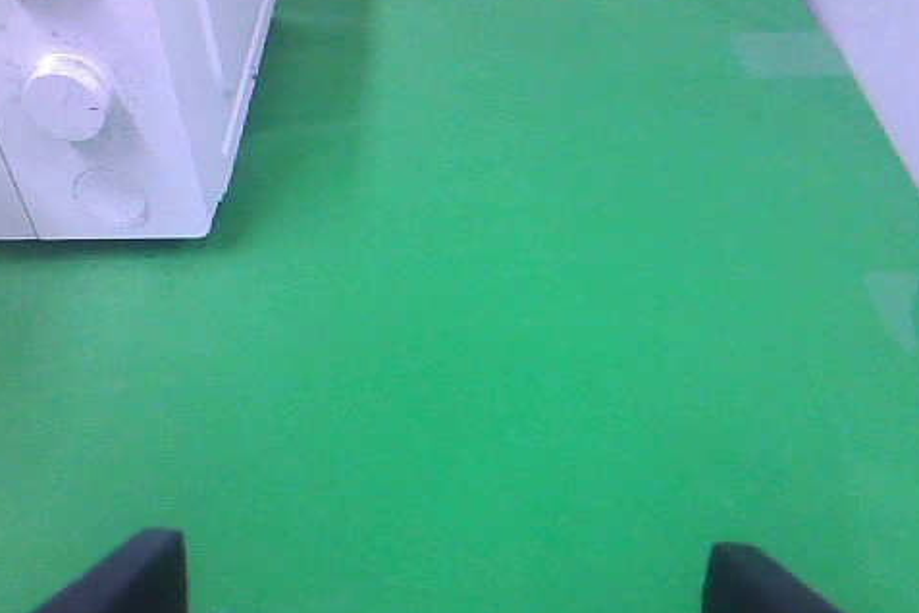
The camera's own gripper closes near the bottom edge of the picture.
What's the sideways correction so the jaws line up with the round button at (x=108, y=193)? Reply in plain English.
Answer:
Estimate: 167mm left.
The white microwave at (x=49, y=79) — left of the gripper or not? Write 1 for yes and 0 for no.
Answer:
1
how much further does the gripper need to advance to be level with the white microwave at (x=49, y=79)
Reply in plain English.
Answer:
That'd be 349mm.
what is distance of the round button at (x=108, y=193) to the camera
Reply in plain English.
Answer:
The depth is 492mm.
